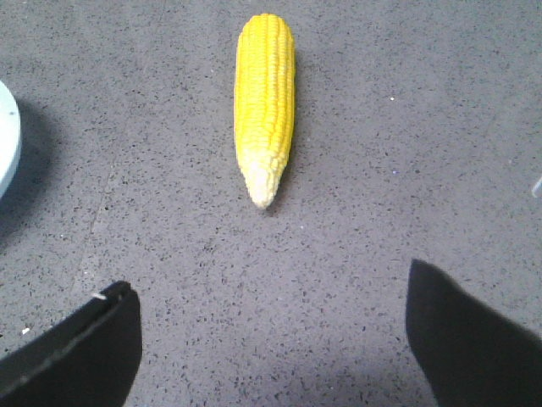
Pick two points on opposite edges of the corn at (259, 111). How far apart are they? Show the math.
True size ~ 4.5 cm
Edge pixels: (235, 111), (294, 111)
Size in pixels = 294 - 235 = 59 px
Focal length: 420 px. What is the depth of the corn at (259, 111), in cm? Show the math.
Distance = focal length * true size / size in pixels = 420 * 4.5 / 59 = 32.0 cm
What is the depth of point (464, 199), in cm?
30.8
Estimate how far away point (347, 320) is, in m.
0.258
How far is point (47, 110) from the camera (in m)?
0.362
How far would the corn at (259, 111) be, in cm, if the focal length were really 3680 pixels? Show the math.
Distance = focal length * true size / size in pixels = 3680 * 4.5 / 59 = 280.7 cm
